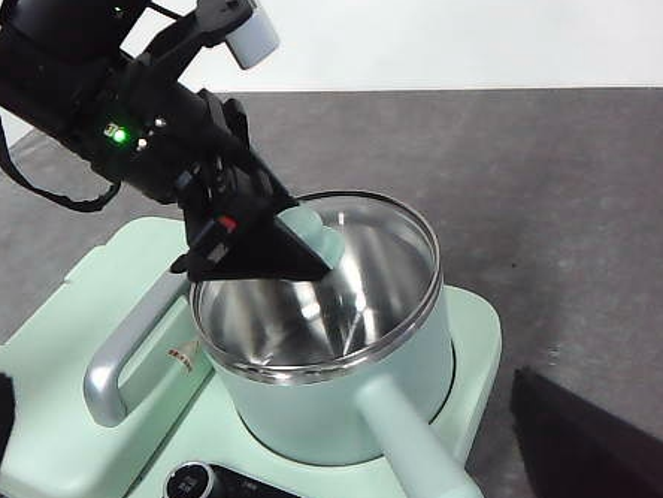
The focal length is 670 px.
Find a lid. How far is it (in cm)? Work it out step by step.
Position in the image: (274, 346)
Edge pixels: (231, 369), (419, 214)
Size in the image = √((419 − 231)² + (369 − 214)²) = 244 px
Physical size ≈ 14.9 cm
Depth = focal length × physical size / size in the image = 670 × 14.9 / 244 = 40.9 cm
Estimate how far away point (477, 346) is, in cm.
44.9
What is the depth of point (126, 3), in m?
0.31
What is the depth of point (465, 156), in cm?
70.6
